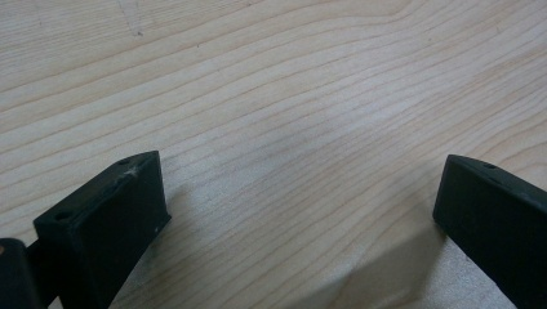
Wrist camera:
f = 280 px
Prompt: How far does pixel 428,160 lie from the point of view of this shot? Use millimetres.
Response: ~123 millimetres.

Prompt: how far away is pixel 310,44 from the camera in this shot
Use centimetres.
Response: ~14.2 centimetres.

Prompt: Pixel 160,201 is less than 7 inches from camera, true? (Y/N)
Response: Y.

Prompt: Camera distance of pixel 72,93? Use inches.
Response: ~5.0 inches.

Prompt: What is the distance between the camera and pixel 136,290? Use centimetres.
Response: ~10.1 centimetres.

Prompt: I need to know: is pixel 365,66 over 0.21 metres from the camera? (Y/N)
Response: N.

